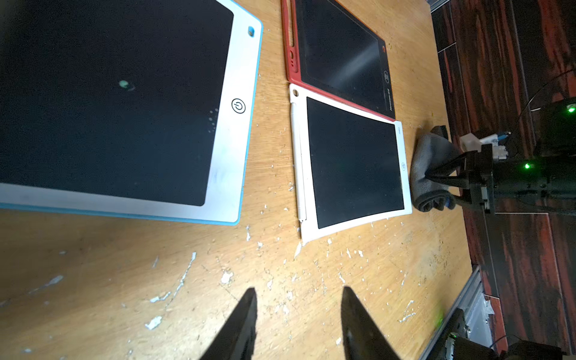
How far in the gripper's pointing direction does the rolled grey cloth located at (426, 149) lie beyond the fingertips in millimeters?
Answer: 317 millimetres
Lateral offset, tool tip to the rolled grey cloth located at (426, 149) in millimeters?
Answer: Right 259 millimetres
